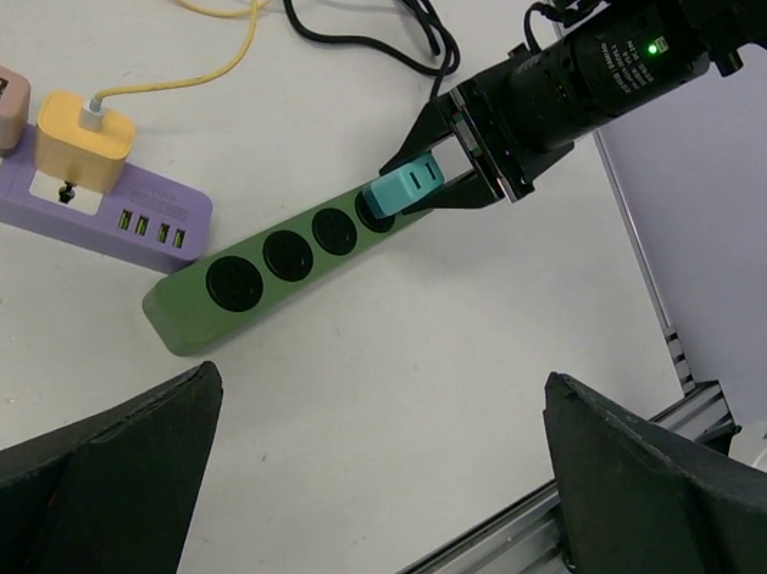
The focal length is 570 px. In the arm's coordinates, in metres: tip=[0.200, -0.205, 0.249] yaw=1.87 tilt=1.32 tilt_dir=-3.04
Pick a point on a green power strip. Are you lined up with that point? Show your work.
Green power strip: at (199, 305)
Spot straight below the gripper: (149, 461)
Gap right in the picture ≈ 0.007 m
Gap up in the picture ≈ 0.090 m
Picture right, in the arm's axes = (cos(yaw), sin(yaw)) = (cos(1.87), sin(1.87)) = (-0.295, 0.956)
Picture up, in the arm's axes = (-sin(yaw), cos(yaw)) = (-0.956, -0.295)
Move = gap right * picture right + gap up * picture up = 0.007 * (-0.295, 0.956) + 0.090 * (-0.956, -0.295) = (-0.088, -0.020) m
Goal = tip + move = (0.200, -0.205) + (-0.088, -0.020) = (0.112, -0.225) m
Length of the move = sqrt((-0.088)^2 + (-0.020)^2) = 0.090 m
Lined up (within 0.02 m)? 0.090 >= 0.02, so no
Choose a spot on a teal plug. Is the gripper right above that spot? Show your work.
Teal plug: at (413, 181)
Spot straight below the gripper: (149, 461)
Gap right in the picture ≈ 0.119 m
Gap up in the picture ≈ 0.188 m
Picture right, in the arm's axes = (cos(yaw), sin(yaw)) = (cos(1.87), sin(1.87)) = (-0.295, 0.956)
Picture up, in the arm's axes = (-sin(yaw), cos(yaw)) = (-0.956, -0.295)
Move = gap right * picture right + gap up * picture up = 0.119 * (-0.295, 0.956) + 0.188 * (-0.956, -0.295) = (-0.215, 0.058) m
Goal = tip + move = (0.200, -0.205) + (-0.215, 0.058) = (-0.015, -0.147) m
Length of the move = sqrt((-0.215)^2 + 0.058^2) = 0.223 m
Lined up (within 0.02 m)? 0.223 >= 0.02, so no
